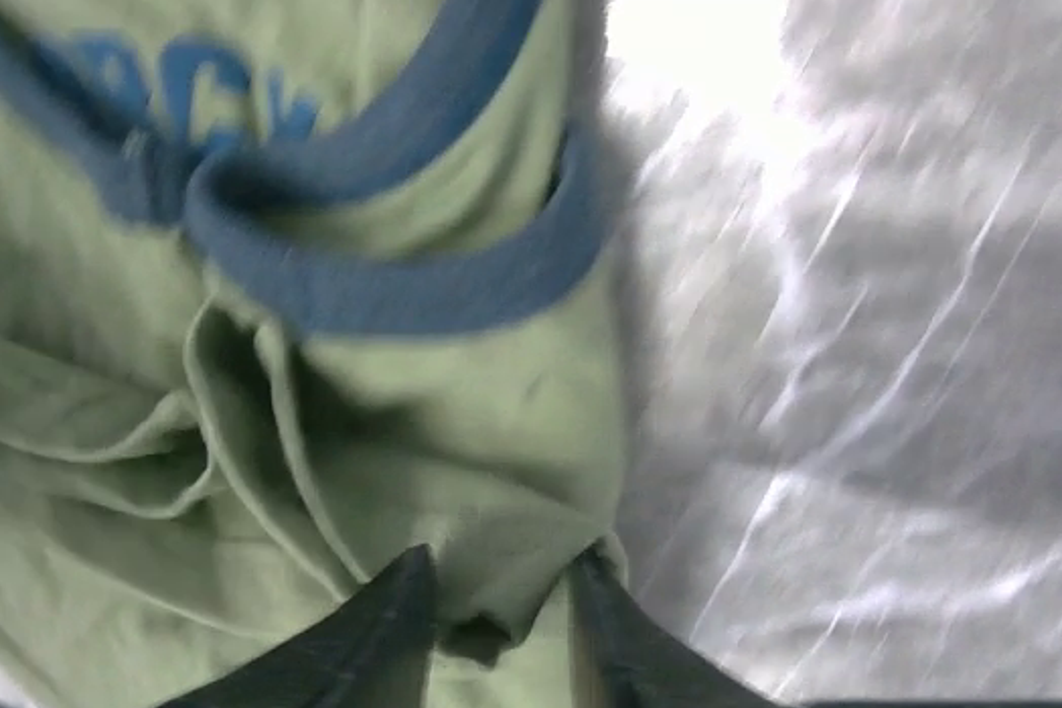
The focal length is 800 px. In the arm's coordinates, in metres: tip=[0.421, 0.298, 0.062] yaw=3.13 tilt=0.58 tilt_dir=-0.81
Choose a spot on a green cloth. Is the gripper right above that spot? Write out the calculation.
Green cloth: pixel (142, 481)
Going straight down, the gripper lands at: (509, 552)
Offset right in the image ~ -0.099 m
Offset up in the image ~ -0.007 m, ignoring height (the point only appears above the landing spot because of the viewpoint)
Image right, in the arm's axes = (cos(yaw), sin(yaw)) = (cos(3.13), sin(3.13)) = (-1.000, 0.012)
Image up, in the arm's axes = (-sin(yaw), cos(yaw)) = (-0.012, -1.000)
Move = offset right * image right + offset up * image up = -0.099 * (-1.000, 0.012) + (-0.007) * (-0.012, -1.000) = (0.099, 0.006) m
Goal = tip + move = (0.421, 0.298) + (0.099, 0.006) = (0.520, 0.304) m
Length of the move = sqrt(0.099**2 + 0.006**2) = 0.099 m
Lined up (within 0.02 m)? 0.099 >= 0.02, so no
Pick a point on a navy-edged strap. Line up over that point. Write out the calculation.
Navy-edged strap: pixel (323, 293)
Going straight down, the gripper lands at: (509, 552)
Offset right in the image ~ -0.040 m
Offset up in the image ~ 0.046 m
Image right, in the arm's axes = (cos(yaw), sin(yaw)) = (cos(3.13), sin(3.13)) = (-1.000, 0.012)
Image up, in the arm's axes = (-sin(yaw), cos(yaw)) = (-0.012, -1.000)
Move = offset right * image right + offset up * image up = -0.040 * (-1.000, 0.012) + 0.046 * (-0.012, -1.000) = (0.039, -0.046) m
Goal = tip + move = (0.421, 0.298) + (0.039, -0.046) = (0.460, 0.252) m
Length of the move = sqrt(0.039**2 + (-0.046)**2) = 0.060 m
Lined up already (within 0.02 m)? 0.060 >= 0.02, so no
